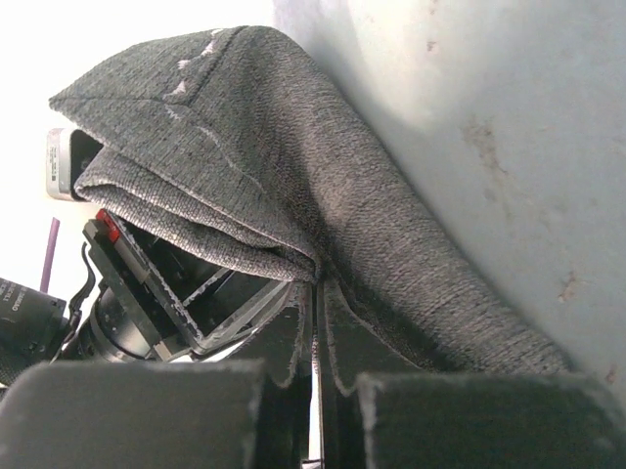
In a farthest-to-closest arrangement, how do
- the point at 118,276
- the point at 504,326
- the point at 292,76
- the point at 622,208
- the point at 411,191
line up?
the point at 118,276, the point at 292,76, the point at 411,191, the point at 504,326, the point at 622,208

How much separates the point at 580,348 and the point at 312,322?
57mm

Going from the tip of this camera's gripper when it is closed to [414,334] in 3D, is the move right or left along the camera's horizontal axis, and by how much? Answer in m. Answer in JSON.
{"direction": "right", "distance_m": 0.024}

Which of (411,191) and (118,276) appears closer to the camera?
(411,191)

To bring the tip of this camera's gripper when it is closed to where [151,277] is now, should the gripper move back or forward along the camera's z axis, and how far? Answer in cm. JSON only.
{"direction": "forward", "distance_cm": 6.4}

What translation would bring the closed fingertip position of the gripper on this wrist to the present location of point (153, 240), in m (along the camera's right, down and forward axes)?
(-0.084, -0.014, 0.071)

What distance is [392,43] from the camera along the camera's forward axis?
0.343ft

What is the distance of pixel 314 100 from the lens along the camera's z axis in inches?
5.18

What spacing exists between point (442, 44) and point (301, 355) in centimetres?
6.9

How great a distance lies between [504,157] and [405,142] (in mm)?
39

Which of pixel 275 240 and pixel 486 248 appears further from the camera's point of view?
pixel 275 240

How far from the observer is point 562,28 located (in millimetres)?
61

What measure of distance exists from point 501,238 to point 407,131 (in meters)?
0.04

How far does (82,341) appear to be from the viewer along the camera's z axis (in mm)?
248

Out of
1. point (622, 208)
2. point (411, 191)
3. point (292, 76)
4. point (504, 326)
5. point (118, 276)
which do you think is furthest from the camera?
point (118, 276)

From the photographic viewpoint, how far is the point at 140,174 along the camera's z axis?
119mm

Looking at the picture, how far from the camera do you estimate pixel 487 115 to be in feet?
0.27

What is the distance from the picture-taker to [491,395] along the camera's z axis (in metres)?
0.03

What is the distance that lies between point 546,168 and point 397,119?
51 mm

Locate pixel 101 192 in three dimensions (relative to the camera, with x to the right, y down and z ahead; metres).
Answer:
(-0.061, -0.012, 0.122)

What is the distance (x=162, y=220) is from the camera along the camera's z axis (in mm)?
123

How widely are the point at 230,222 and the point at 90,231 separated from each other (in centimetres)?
13.6

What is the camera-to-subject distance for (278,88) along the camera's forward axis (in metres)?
0.14

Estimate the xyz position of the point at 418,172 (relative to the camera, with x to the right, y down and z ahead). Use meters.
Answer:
(0.030, -0.018, 0.119)

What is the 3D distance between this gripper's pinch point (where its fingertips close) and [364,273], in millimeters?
38

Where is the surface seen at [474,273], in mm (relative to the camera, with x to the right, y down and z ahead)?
(39, 9, 101)

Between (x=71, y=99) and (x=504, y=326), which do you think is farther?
(x=71, y=99)
